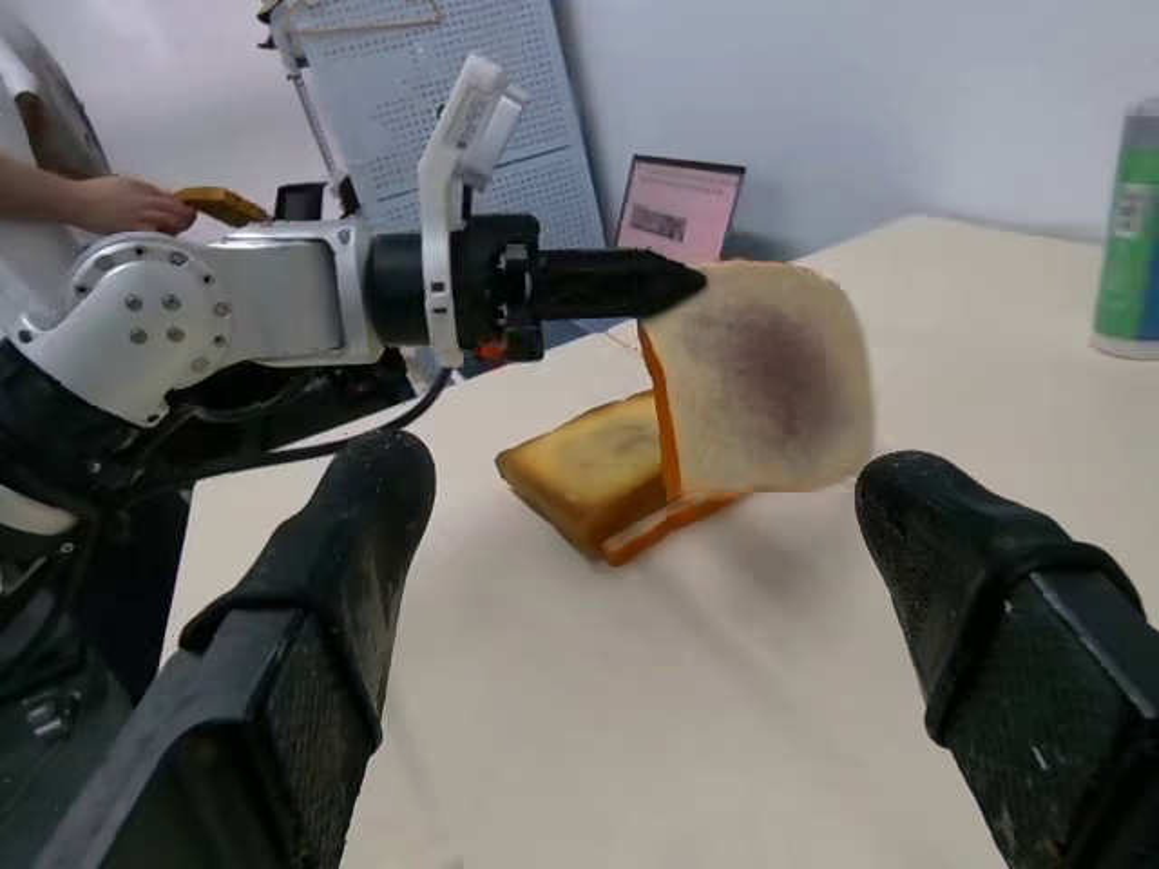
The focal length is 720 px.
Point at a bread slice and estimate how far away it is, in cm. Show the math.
Pixel: (757, 362)
Opposite edges: (740, 264), (777, 489)
Size in the image = √((777 − 740)² + (489 − 264)²) = 228 px
Physical size ≈ 10.8 cm
Depth = focal length × physical size / size in the image = 720 × 10.8 / 228 = 34.1 cm
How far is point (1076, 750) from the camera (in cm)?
6.0
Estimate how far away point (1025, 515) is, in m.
0.076
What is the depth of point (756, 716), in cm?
29.3
